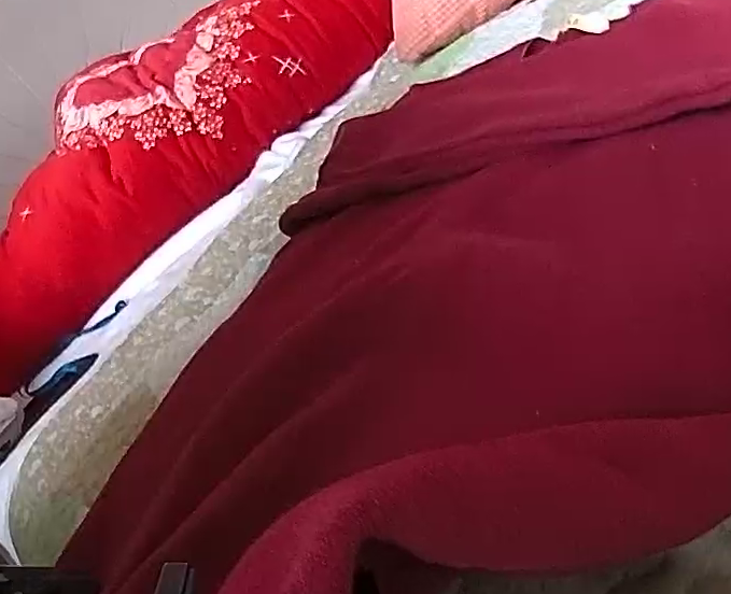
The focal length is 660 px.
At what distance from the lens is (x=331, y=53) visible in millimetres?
822

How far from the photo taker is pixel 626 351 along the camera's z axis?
0.647 ft

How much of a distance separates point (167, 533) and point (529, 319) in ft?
0.55

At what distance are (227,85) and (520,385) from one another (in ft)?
2.15

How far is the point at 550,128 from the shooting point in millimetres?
334

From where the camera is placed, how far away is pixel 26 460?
47.5 cm

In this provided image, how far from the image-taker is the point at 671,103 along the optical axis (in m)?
0.28

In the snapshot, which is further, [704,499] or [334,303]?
[334,303]

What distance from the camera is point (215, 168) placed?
76.4 centimetres

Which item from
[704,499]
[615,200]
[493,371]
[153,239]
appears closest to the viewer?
[704,499]

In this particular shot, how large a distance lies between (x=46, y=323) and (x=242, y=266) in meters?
0.32

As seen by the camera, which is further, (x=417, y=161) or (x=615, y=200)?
(x=417, y=161)

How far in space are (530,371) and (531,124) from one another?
0.18 metres

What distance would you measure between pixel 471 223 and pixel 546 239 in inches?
2.04

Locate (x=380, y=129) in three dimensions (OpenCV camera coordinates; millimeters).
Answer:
(13, -122, 474)

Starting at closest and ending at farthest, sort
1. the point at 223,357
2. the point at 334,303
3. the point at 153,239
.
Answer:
the point at 334,303
the point at 223,357
the point at 153,239

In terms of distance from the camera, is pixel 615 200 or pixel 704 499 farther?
pixel 615 200

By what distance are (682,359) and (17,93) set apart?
5.703 feet

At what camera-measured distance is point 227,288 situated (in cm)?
51.7

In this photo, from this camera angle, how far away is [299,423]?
0.26m

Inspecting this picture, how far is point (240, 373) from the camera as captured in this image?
0.32 metres

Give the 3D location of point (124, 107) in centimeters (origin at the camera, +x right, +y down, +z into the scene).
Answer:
(-28.1, -24.1, 75.1)

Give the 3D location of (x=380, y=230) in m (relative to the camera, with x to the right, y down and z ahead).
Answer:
(0.009, -0.038, 0.380)
